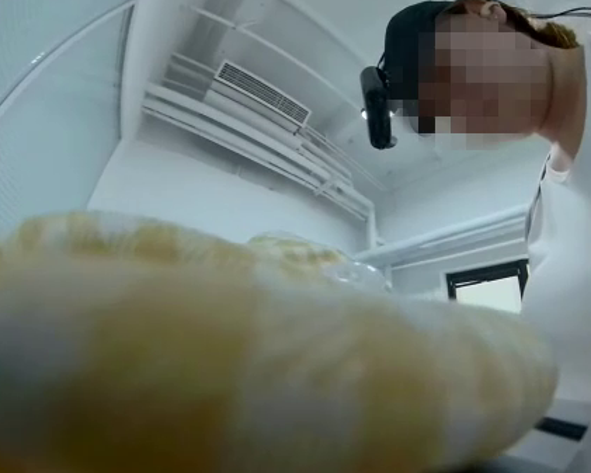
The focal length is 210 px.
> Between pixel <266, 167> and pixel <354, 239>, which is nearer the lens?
pixel <266, 167>
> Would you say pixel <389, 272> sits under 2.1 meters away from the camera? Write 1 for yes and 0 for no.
0
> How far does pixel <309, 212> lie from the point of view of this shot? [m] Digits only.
2.80
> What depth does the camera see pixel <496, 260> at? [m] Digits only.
1.75
